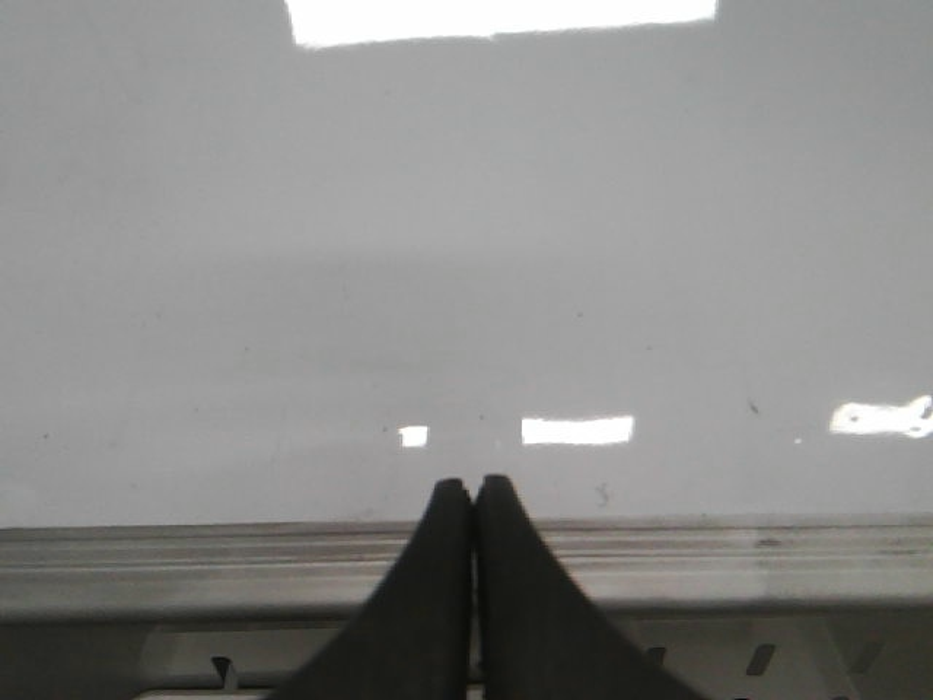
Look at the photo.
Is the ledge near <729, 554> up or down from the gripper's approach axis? Go down.
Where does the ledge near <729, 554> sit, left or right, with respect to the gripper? Confirmed: right.
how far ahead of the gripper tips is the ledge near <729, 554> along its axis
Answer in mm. Looks like 33mm.
